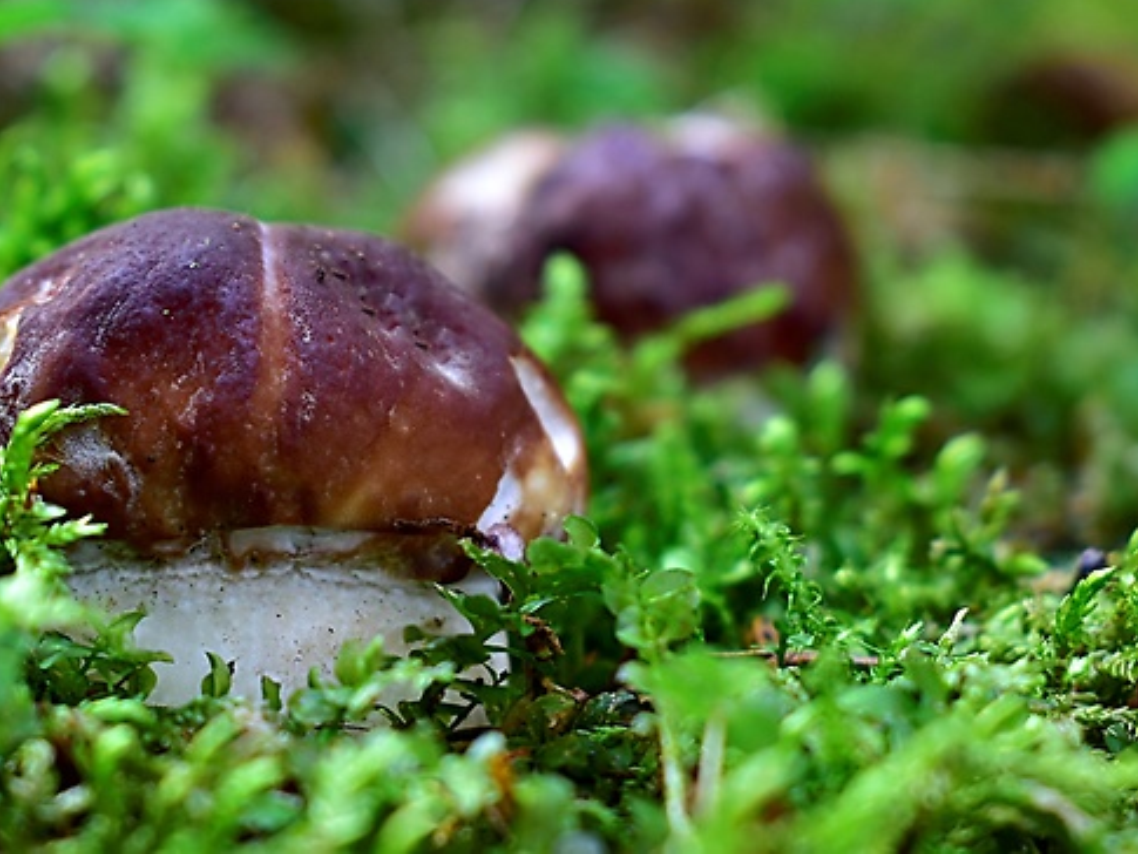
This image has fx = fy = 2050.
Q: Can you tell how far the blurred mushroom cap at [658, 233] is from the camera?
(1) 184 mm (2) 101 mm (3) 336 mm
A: 3
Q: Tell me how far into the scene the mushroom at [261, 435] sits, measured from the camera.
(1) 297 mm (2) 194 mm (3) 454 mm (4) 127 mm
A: 2
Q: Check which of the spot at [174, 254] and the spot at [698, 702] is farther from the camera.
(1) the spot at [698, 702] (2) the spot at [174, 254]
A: 2
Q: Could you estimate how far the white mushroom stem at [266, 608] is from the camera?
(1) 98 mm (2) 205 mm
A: 2
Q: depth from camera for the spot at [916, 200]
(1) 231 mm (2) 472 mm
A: 2
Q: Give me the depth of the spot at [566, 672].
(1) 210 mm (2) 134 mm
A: 1
